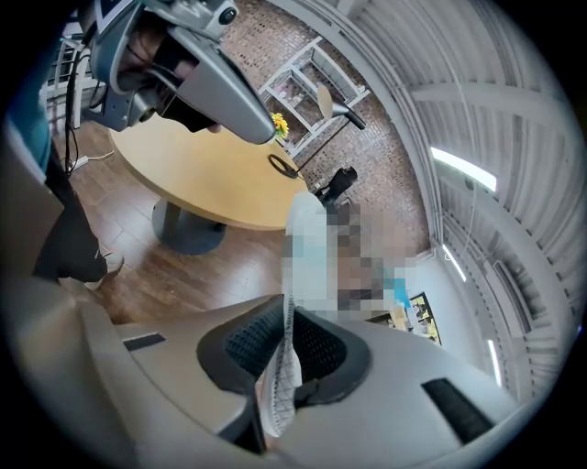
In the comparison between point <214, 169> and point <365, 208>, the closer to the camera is point <214, 169>.
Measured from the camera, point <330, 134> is 2.26 m away.
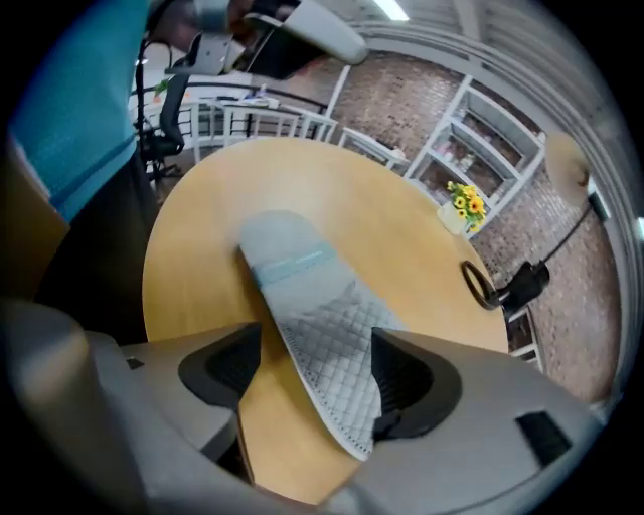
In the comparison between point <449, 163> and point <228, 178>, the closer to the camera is point <228, 178>.
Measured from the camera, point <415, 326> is 0.17 m away.
